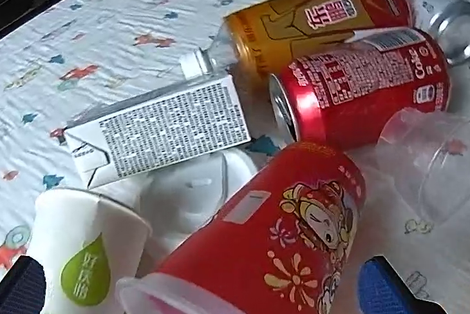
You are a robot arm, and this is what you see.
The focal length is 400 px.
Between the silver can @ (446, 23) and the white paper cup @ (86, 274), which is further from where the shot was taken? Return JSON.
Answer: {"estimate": "silver can"}
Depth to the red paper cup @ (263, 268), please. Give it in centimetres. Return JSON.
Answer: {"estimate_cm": 13.5}
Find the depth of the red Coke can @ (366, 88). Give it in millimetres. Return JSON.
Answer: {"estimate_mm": 209}
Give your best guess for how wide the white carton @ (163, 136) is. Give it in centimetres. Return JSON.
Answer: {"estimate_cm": 4.4}
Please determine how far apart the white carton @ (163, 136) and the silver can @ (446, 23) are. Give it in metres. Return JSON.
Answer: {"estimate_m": 0.224}
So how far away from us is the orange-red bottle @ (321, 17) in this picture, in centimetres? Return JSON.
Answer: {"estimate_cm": 26.4}
